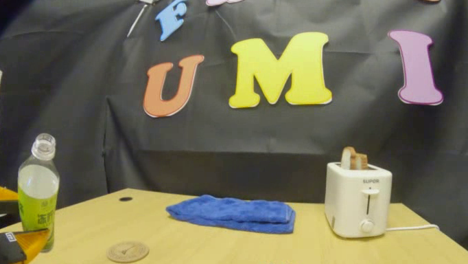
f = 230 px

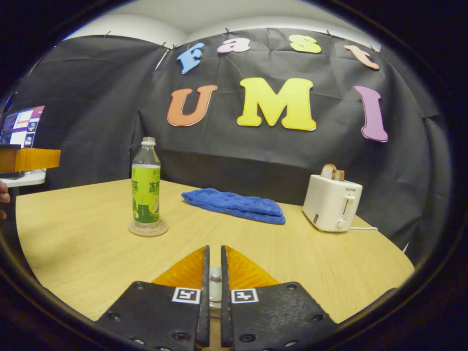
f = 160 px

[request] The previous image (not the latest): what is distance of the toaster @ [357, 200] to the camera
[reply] 0.365 m.
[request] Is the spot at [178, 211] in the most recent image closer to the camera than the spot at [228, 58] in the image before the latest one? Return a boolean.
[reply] True
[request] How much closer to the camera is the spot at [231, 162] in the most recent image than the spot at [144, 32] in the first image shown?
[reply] 0.411 m.
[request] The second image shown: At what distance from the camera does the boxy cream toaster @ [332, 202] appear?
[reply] 0.360 m.
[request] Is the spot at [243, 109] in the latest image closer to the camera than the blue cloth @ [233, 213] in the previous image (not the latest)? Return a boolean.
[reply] False
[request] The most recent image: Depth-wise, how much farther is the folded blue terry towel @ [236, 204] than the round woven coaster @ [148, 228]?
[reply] 0.218 m.
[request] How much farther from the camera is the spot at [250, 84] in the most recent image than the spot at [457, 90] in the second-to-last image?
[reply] 0.251 m.
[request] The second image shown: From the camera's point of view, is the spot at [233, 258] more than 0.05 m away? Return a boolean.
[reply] True
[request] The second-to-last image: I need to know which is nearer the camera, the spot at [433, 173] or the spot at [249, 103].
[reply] The spot at [433, 173].
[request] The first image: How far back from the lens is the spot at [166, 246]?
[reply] 0.386 m.
